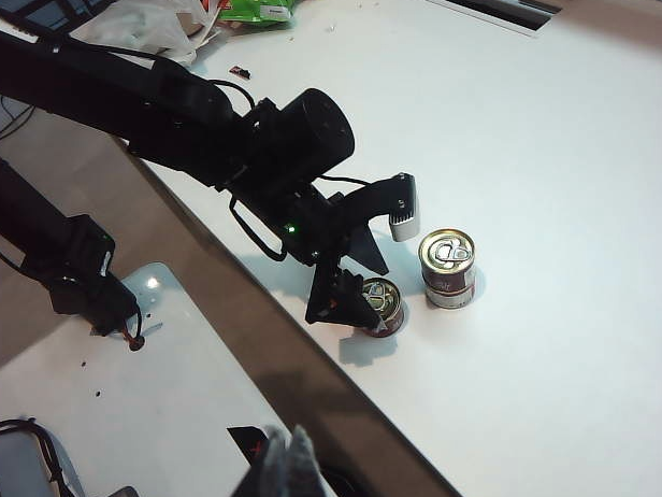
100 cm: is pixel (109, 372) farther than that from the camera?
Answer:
No.
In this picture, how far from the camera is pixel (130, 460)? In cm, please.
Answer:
Depth: 51.7 cm.
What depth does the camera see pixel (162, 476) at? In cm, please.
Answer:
Somewhere near 49.9 cm.
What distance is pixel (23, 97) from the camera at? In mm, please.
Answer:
It's 345 mm away.
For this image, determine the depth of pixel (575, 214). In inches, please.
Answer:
I'd estimate 21.6 in.
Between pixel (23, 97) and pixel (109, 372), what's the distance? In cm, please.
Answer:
Somewhere around 35.3 cm.
